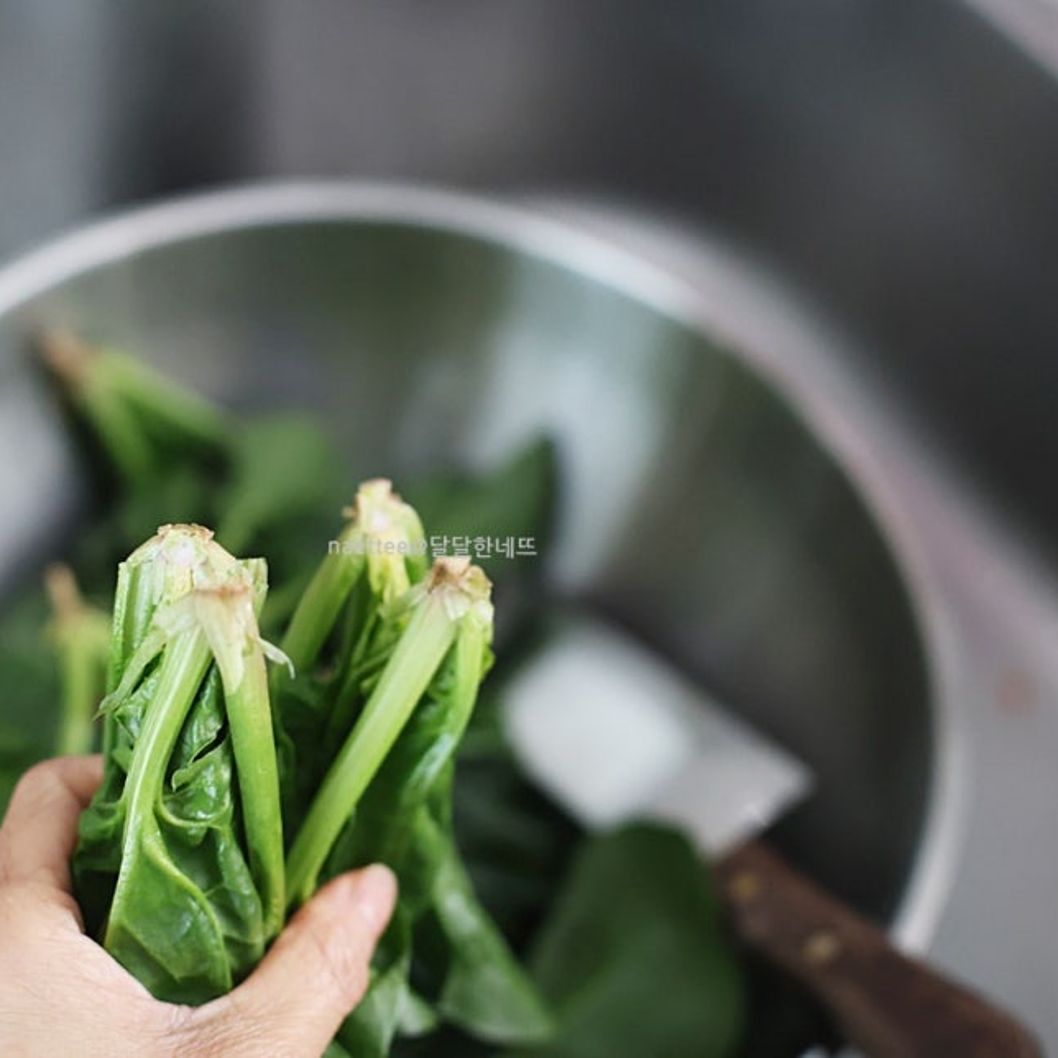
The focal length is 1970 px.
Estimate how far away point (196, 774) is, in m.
0.489
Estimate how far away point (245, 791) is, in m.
0.495
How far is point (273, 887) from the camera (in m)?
0.529
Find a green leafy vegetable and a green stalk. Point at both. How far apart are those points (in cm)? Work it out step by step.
Green leafy vegetable: at (186, 776), depth: about 48.7 cm
Green stalk: at (156, 759), depth: about 47.8 cm
Offset across the image: about 0.8 cm
Depth offset = 48.7 - 47.8 = 0.9 cm
Distance = sqrt(offset across the image^2 + depth offset^2) = sqrt(0.8^2 + 0.9^2) = 1.2 cm
